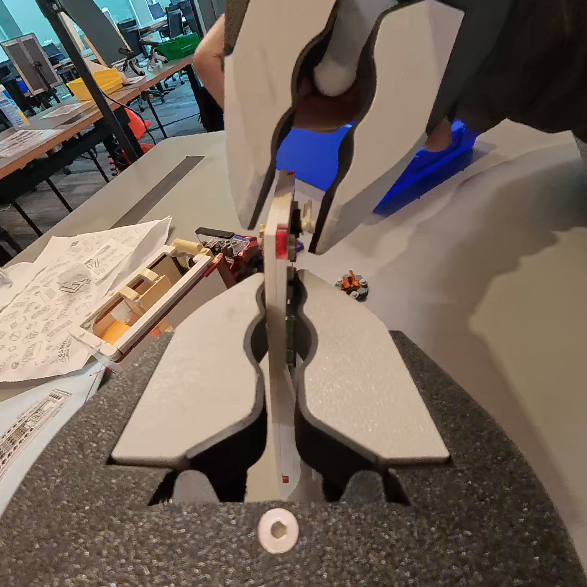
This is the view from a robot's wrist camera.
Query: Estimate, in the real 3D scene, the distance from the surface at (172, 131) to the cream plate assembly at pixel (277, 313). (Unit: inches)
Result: 173.7 inches
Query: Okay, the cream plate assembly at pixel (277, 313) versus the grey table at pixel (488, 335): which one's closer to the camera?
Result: The cream plate assembly
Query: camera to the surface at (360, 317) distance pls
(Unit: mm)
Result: 102 millimetres
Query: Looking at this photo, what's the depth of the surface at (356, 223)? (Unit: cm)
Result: 12.7 centimetres
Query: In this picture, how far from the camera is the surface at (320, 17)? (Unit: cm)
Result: 11.4 centimetres
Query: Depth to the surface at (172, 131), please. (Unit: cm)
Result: 385.6 centimetres
